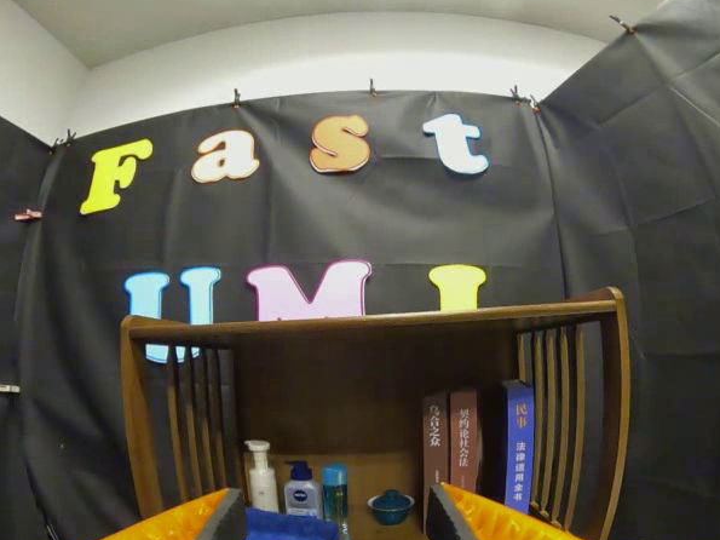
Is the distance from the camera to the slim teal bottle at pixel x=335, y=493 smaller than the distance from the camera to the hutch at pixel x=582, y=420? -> Nope
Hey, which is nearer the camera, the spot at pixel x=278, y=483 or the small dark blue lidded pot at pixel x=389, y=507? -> The small dark blue lidded pot at pixel x=389, y=507
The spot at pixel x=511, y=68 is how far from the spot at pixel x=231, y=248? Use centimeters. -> Approx. 161.6 cm
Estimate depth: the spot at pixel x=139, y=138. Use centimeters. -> Approx. 131.2 cm
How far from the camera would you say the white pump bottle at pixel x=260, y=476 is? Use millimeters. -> Approx. 528 mm
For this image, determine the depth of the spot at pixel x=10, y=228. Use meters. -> Approx. 0.983 m
